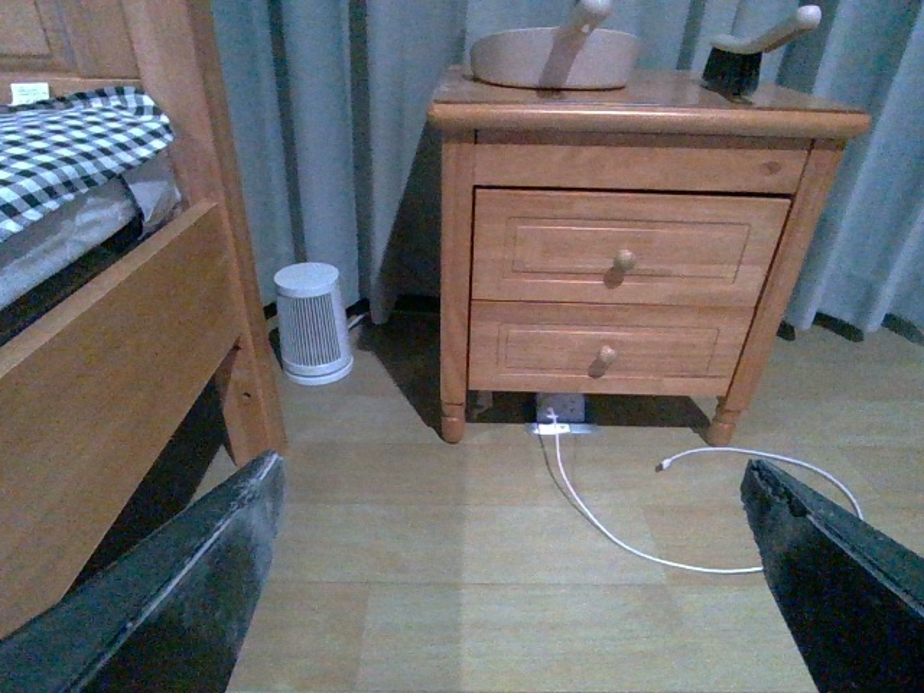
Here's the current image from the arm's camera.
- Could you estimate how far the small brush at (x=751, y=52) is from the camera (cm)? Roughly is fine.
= 69
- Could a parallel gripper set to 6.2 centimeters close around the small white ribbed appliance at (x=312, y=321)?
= No
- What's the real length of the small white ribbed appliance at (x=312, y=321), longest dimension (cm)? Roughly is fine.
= 21
